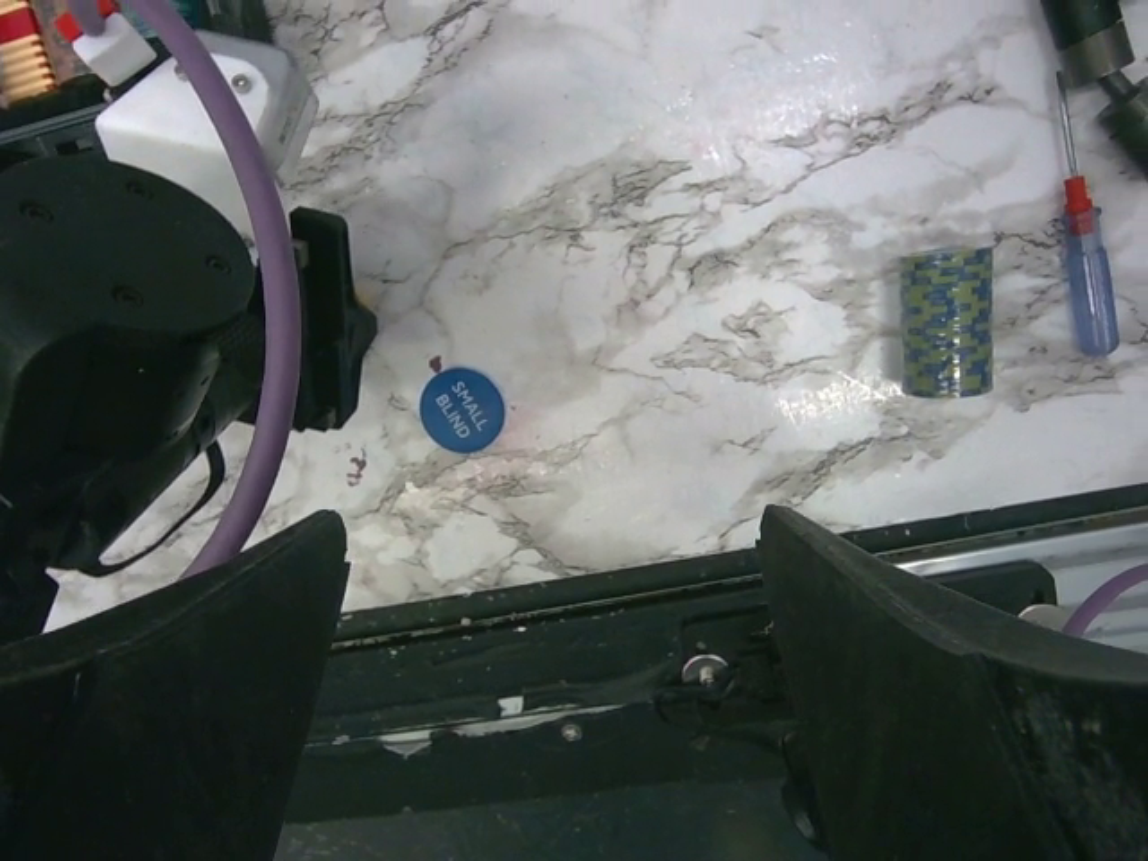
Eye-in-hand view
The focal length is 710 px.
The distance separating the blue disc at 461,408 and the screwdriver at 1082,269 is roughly 31.7 cm.
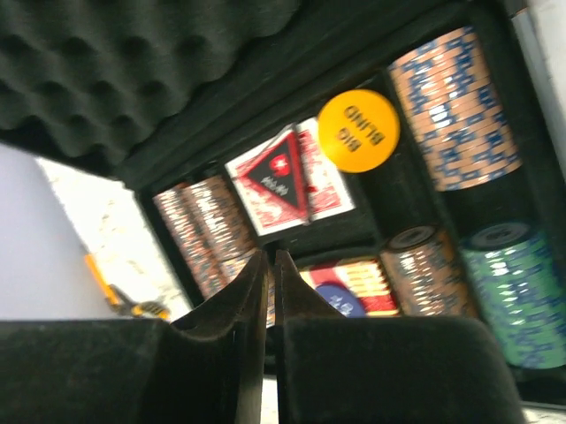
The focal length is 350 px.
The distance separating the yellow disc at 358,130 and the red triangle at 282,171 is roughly 6.0 cm.
